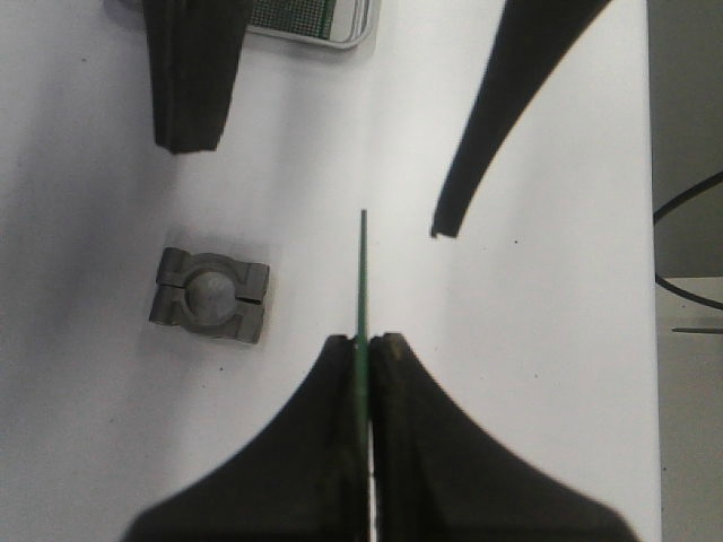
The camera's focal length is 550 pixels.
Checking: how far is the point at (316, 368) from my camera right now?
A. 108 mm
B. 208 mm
A. 108 mm
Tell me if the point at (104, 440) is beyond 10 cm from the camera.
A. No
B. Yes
B. Yes
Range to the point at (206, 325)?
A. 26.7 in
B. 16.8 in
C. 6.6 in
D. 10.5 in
D. 10.5 in
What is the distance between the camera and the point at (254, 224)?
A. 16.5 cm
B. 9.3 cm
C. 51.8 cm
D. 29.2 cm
D. 29.2 cm
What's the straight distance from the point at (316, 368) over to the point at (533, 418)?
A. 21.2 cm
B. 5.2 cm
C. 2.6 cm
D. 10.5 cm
A. 21.2 cm
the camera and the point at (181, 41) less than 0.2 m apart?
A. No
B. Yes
B. Yes
